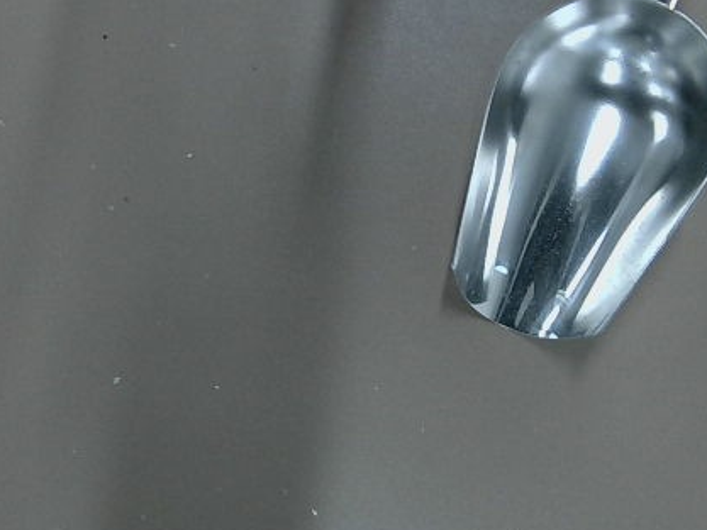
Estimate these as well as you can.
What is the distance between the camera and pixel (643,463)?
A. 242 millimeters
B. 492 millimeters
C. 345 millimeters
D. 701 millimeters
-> C.
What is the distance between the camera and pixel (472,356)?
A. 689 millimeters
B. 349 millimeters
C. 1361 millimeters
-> B.
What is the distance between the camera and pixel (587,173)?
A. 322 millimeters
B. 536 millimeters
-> A.
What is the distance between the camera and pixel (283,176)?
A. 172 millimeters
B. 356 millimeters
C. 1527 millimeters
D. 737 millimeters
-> B.
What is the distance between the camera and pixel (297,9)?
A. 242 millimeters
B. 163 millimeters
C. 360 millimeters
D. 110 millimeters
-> C.
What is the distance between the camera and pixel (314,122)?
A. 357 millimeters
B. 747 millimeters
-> A.
